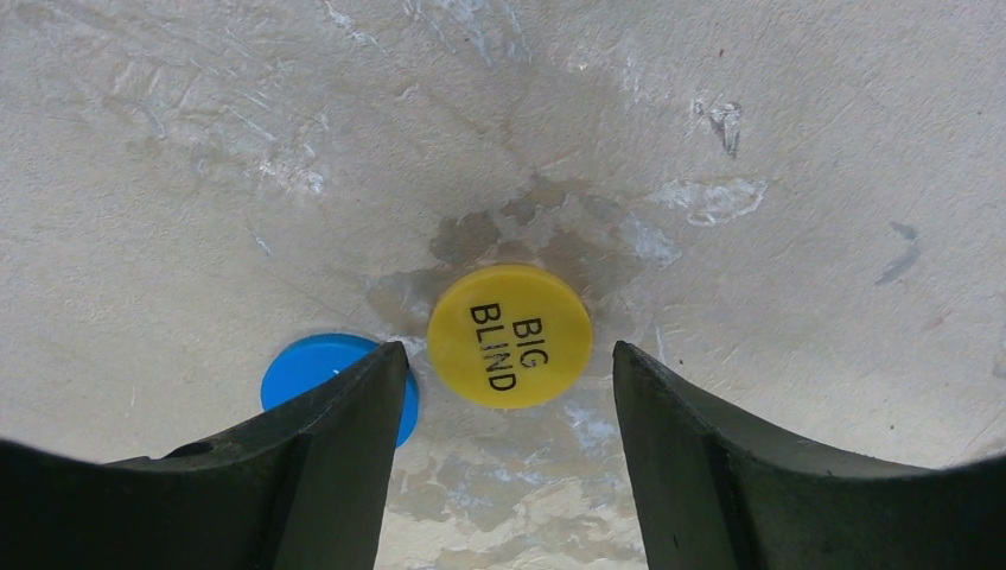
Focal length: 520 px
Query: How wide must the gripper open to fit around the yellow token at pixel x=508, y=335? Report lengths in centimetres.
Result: 4.9 cm
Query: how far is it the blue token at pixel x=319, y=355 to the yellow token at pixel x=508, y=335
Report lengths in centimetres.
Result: 5.8 cm
